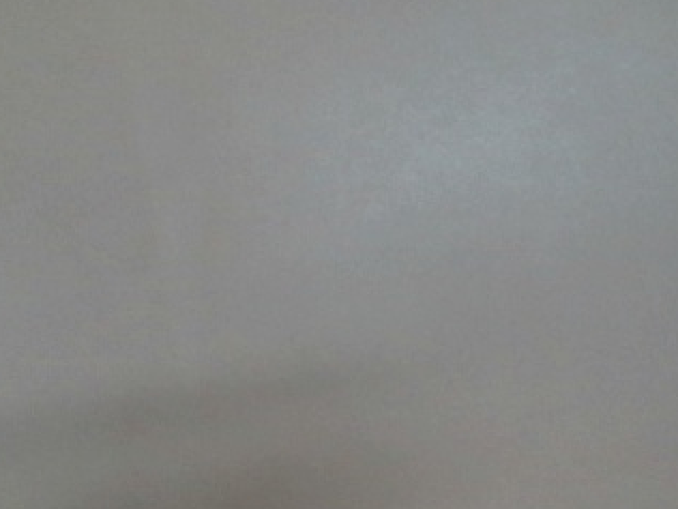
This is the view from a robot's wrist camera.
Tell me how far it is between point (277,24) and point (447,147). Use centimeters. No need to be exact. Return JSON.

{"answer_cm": 16}

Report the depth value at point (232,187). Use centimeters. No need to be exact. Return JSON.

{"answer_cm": 65}

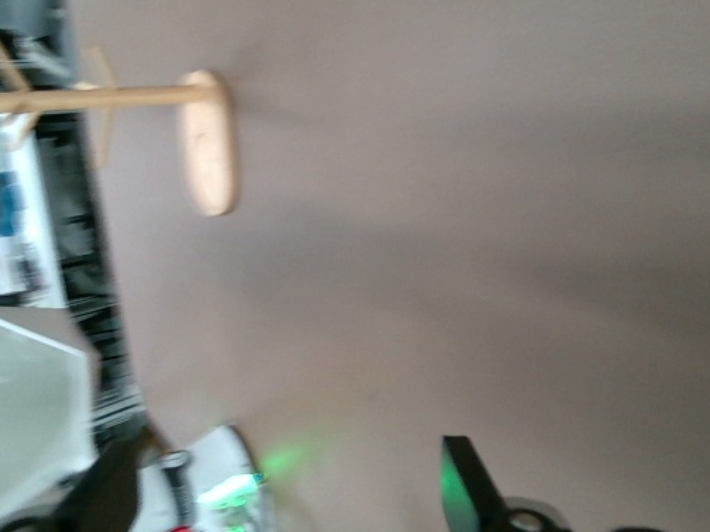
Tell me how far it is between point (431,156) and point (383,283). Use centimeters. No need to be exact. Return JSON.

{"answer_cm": 16}

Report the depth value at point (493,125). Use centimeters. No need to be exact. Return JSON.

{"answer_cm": 44}

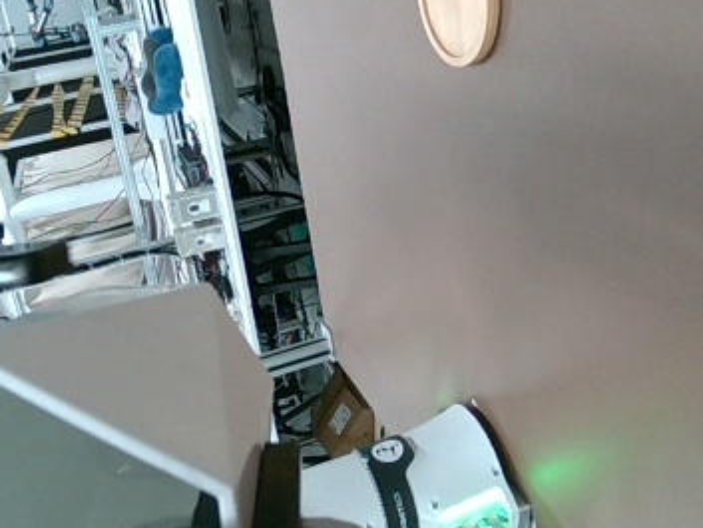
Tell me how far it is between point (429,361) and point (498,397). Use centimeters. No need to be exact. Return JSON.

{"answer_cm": 20}

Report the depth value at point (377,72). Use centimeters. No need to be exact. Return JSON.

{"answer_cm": 98}

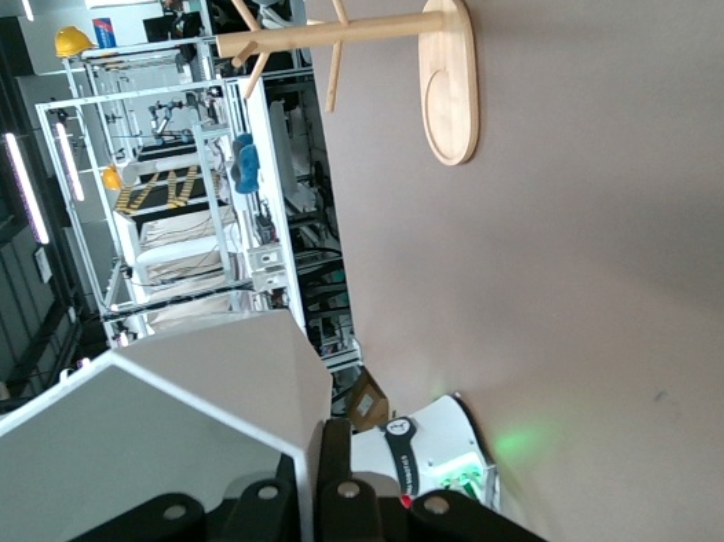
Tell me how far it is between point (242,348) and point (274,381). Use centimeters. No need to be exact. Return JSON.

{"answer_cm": 2}

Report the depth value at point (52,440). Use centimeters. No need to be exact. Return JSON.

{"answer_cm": 16}

